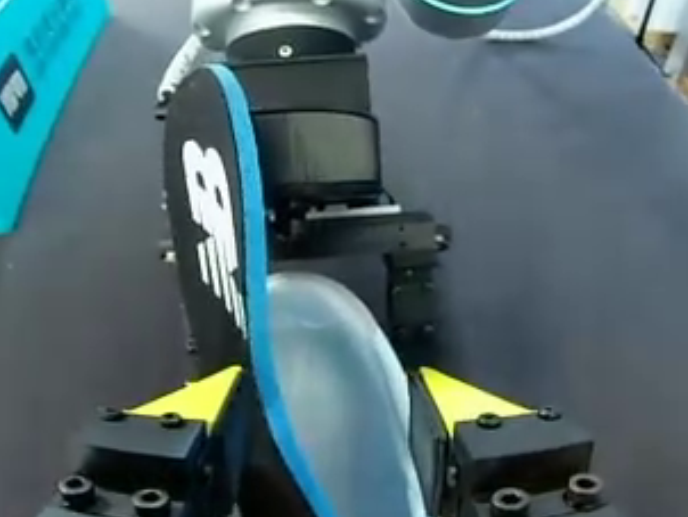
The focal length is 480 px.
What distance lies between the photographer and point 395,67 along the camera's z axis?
42.9 cm

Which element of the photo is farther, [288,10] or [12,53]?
[12,53]

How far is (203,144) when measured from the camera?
0.426ft

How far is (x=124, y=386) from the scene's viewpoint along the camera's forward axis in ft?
0.90

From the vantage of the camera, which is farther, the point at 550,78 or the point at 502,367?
the point at 550,78

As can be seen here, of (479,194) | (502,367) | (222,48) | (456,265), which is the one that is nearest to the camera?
(222,48)

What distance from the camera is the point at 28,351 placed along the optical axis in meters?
0.28

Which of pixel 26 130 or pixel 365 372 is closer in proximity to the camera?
pixel 365 372

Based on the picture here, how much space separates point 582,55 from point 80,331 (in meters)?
0.53

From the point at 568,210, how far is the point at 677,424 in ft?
0.58

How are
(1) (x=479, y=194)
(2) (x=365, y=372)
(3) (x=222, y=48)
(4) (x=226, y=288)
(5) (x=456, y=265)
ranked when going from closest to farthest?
(4) (x=226, y=288) → (2) (x=365, y=372) → (3) (x=222, y=48) → (5) (x=456, y=265) → (1) (x=479, y=194)

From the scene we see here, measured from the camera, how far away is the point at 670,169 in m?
0.35

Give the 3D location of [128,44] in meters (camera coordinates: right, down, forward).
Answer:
(-0.252, -0.242, 0.479)

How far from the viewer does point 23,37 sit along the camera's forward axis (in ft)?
1.11

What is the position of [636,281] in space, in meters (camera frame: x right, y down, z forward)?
(0.207, 0.023, 0.297)

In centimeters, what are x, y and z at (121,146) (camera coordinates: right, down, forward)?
(-19.7, -9.4, 38.7)

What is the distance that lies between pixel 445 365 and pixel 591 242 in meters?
0.14

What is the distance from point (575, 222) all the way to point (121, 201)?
349 millimetres

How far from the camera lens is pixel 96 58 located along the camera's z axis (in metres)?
0.47

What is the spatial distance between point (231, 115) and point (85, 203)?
303mm

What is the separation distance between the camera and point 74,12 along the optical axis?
0.43 metres

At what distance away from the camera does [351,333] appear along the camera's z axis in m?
0.18

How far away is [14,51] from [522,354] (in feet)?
1.54
